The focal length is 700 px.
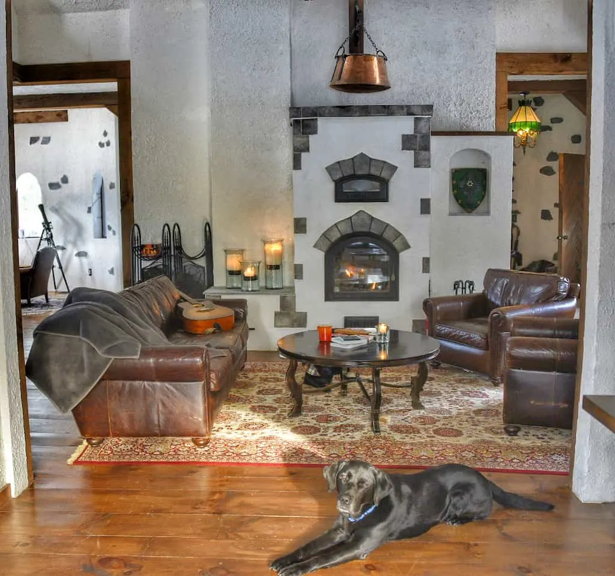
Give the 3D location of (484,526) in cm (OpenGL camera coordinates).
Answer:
(73, -98, -286)

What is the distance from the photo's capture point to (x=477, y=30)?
274 inches

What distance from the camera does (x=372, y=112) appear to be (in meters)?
6.30

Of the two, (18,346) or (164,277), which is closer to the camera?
(18,346)

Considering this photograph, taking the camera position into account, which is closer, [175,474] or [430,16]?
[175,474]

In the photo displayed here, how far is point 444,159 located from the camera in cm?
691

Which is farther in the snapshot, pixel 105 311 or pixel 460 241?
pixel 460 241

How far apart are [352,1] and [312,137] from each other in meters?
1.39

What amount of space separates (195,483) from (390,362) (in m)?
1.26

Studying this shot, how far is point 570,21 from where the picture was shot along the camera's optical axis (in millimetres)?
7145

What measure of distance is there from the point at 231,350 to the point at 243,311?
3.83ft

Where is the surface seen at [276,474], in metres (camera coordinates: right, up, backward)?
(-0.15, -0.92, -3.44)

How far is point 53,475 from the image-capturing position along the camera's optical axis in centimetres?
347

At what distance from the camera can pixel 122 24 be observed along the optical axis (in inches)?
289

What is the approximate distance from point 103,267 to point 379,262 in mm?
5961

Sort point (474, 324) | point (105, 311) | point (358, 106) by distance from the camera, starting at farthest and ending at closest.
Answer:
point (358, 106), point (474, 324), point (105, 311)

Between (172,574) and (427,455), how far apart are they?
5.27 feet

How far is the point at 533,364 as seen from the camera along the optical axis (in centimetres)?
391

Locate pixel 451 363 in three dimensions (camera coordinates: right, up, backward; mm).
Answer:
(1123, -586, -5438)

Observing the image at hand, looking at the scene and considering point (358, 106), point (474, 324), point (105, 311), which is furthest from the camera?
point (358, 106)

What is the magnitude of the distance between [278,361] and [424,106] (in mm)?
2614

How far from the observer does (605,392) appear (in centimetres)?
304

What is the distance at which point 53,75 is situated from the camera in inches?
296
